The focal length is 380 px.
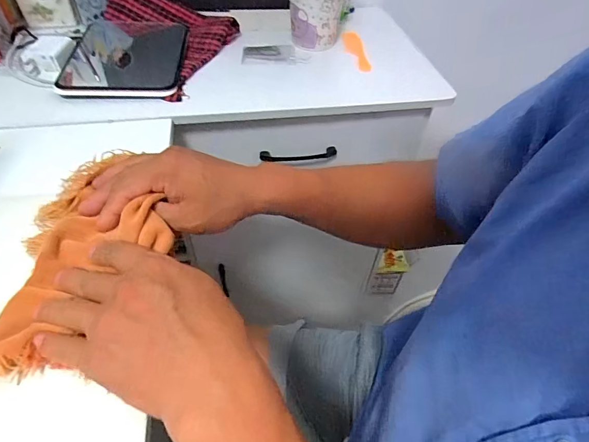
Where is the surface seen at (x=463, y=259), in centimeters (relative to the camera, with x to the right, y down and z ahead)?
(13.8, 3.1, 30.8)

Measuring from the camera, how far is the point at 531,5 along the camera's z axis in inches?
31.01

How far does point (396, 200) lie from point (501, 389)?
20.7cm

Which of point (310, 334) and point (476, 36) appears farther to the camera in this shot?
point (476, 36)

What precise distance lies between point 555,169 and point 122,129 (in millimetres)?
451

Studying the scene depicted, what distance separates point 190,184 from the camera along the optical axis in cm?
32.1

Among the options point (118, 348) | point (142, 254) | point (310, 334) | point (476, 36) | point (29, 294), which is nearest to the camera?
point (118, 348)

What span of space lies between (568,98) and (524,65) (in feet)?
2.856

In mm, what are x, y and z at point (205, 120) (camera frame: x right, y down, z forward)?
(-115, -131, 483)

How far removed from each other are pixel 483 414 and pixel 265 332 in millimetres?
401

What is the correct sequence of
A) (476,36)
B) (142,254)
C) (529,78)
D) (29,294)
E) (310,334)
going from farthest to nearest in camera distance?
1. (529,78)
2. (476,36)
3. (310,334)
4. (29,294)
5. (142,254)

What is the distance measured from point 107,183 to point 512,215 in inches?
13.57

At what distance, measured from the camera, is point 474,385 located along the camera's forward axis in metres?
0.264

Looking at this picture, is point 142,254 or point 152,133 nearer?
point 142,254

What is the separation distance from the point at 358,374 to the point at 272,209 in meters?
0.332

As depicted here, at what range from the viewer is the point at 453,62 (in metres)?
0.918

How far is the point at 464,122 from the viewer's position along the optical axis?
107.6 centimetres

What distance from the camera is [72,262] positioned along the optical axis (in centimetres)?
32.4

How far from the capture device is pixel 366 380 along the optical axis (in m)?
0.552

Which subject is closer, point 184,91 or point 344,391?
point 184,91

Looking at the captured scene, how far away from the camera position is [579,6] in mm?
826

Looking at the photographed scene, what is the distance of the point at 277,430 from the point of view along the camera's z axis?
21.7 cm

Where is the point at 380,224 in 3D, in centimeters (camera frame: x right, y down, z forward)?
(9.4, 0.3, 41.4)
